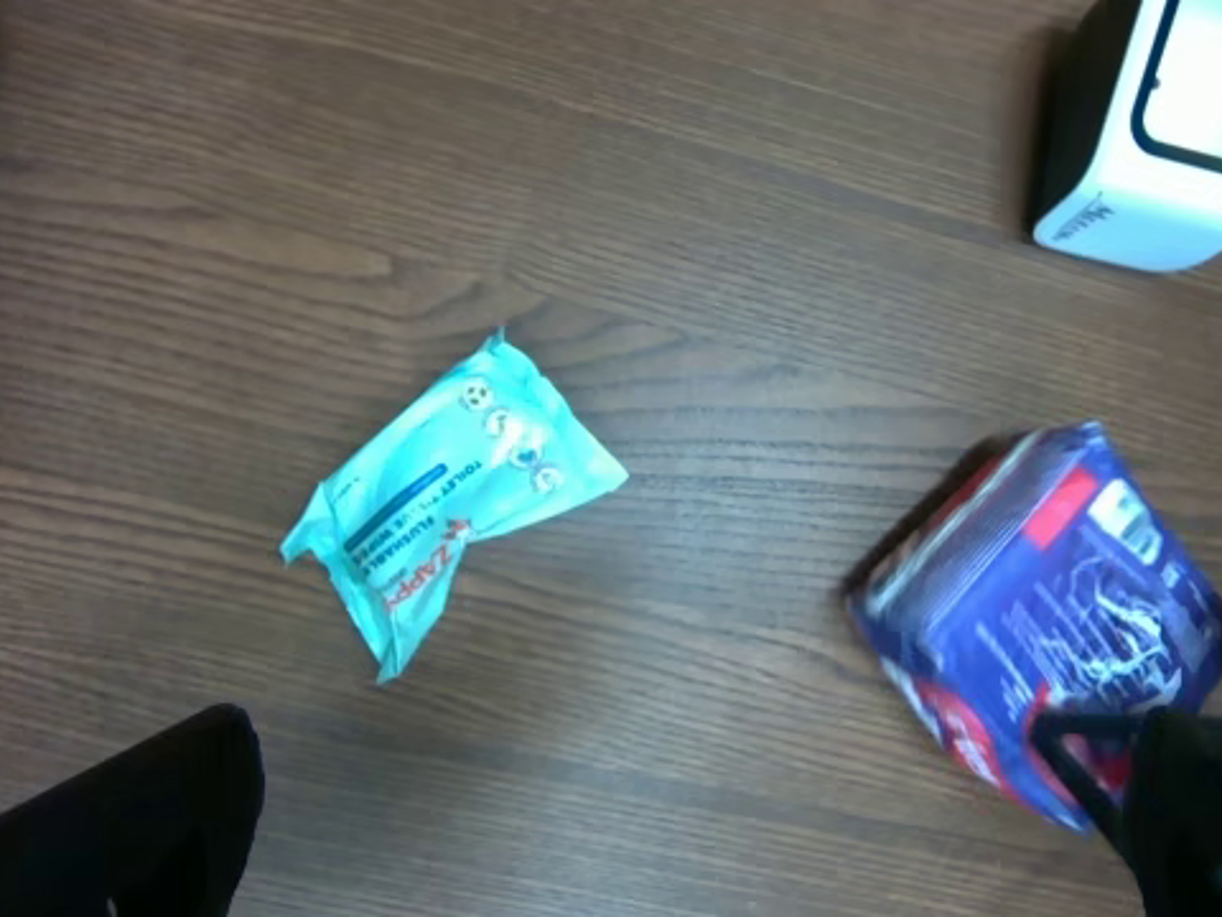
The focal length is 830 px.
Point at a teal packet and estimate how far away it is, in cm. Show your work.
Pixel: (484, 459)
Endpoints: (339, 594), (564, 402)
Apparent size = sqrt((564 - 339)^2 + (594 - 402)^2) = 296 px
Actual size ≈ 11.8 cm
Depth = focal length * actual size / apparent size = 830 * 11.8 / 296 = 33.1 cm
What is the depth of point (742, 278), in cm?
38.1
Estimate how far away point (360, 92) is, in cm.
36.0
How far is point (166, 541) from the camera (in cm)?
33.0
